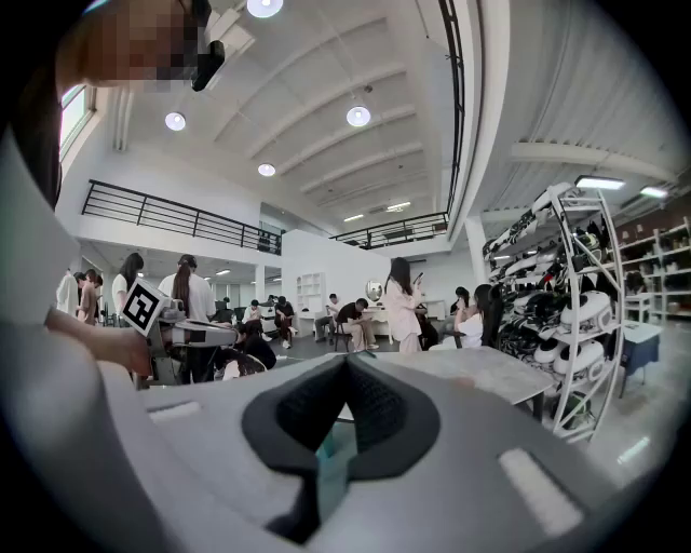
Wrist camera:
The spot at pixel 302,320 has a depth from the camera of four hundred ninety centimetres.
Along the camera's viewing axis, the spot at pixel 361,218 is nine hundred forty-five centimetres out.
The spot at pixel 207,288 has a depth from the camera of one hundred nineteen centimetres.
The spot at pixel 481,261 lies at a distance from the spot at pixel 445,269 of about three hundred fifty-six centimetres.
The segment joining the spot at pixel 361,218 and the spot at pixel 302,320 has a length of seven hundred centimetres.
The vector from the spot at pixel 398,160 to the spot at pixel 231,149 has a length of six hundred fifty-eight centimetres.
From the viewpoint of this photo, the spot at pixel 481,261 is two hundred thirty-eight centimetres away.
